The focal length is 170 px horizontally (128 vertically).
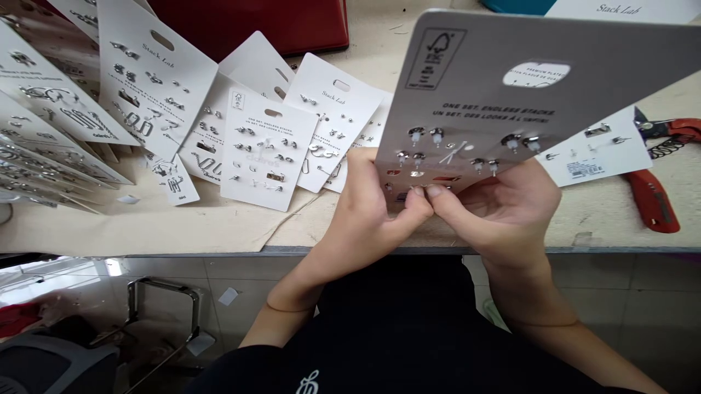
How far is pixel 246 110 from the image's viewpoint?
142 mm

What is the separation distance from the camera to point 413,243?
19.4 centimetres

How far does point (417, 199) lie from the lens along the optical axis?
12.0 cm

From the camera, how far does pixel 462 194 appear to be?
14.7cm

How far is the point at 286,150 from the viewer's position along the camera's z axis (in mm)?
159

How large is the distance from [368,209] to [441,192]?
56 millimetres

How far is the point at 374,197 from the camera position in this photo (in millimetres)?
102

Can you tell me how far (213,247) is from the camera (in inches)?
8.61

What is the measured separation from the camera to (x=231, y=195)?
0.184 meters

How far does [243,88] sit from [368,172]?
0.139 m

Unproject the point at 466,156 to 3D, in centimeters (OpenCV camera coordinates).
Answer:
(5.6, -2.6, 8.6)

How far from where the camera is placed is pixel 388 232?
11.9 cm

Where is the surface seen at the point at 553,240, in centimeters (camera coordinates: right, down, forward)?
(20.7, 6.0, 18.0)

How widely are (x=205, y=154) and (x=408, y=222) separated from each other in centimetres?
20.7

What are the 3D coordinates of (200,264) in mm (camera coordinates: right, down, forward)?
(-1044, 614, 1170)
